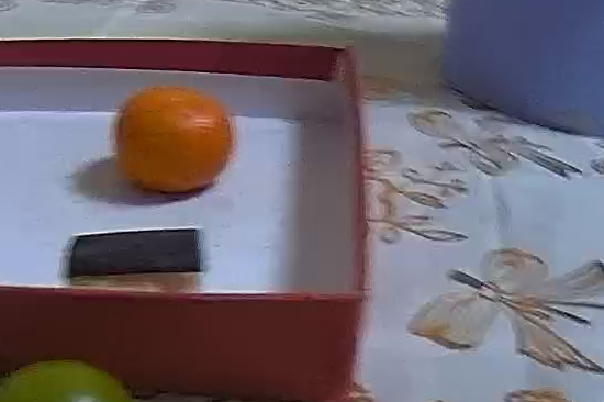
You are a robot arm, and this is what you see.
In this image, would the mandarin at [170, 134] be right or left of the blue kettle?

left

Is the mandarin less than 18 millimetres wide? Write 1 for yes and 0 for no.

0

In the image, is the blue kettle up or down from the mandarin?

up

